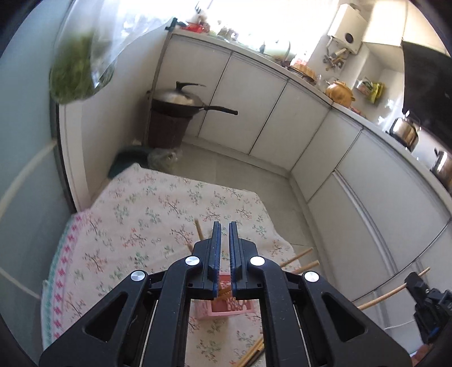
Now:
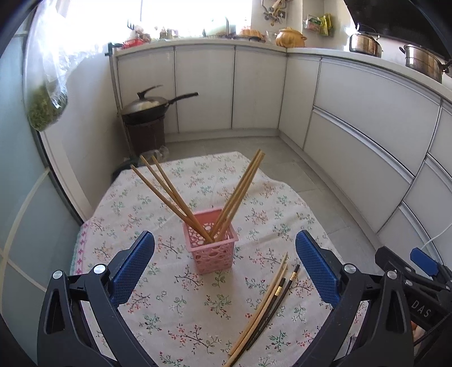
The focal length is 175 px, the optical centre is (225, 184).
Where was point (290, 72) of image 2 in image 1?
[326, 125]
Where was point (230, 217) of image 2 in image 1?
hidden
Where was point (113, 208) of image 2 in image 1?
[115, 212]
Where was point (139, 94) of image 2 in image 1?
[178, 83]
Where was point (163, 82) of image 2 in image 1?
[206, 83]
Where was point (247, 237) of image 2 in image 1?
hidden
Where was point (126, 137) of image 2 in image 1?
[146, 122]
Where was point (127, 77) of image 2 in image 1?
[173, 59]
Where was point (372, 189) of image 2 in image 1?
[356, 268]
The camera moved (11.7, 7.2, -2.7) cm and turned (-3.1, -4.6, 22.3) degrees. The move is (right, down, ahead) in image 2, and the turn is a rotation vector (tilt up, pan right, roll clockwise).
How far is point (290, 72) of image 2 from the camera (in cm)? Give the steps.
In image 1: (326, 125)
Lens distortion: too large to triangulate
Estimated depth ≈ 101.1 cm
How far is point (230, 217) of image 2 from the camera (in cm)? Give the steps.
In image 1: hidden, so can't triangulate
Estimated depth ≈ 26.8 cm
